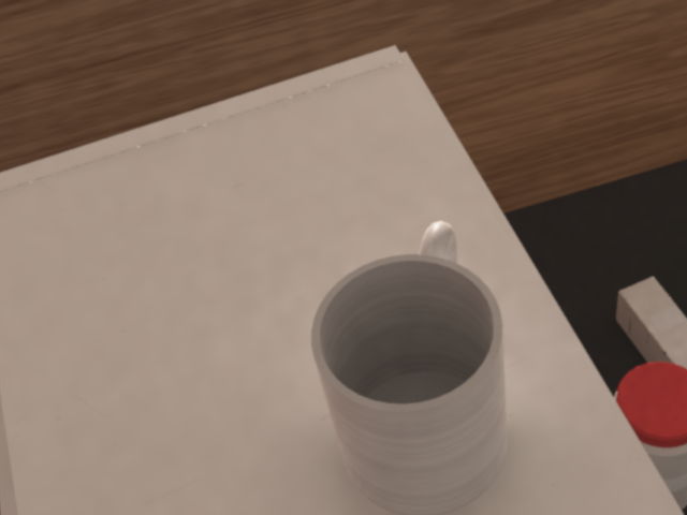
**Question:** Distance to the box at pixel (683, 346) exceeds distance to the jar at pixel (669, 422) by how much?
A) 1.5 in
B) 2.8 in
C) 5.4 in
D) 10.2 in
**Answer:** C) 5.4 in

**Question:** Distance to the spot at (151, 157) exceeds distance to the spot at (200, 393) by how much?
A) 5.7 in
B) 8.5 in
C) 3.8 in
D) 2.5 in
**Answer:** C) 3.8 in

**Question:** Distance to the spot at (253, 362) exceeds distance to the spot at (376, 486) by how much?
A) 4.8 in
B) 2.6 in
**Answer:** B) 2.6 in

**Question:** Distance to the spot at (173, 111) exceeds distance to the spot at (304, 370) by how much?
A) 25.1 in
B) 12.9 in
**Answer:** A) 25.1 in

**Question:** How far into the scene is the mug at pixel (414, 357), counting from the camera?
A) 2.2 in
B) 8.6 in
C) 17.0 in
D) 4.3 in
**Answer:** C) 17.0 in

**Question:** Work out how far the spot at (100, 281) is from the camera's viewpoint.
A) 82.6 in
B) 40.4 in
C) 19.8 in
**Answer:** C) 19.8 in

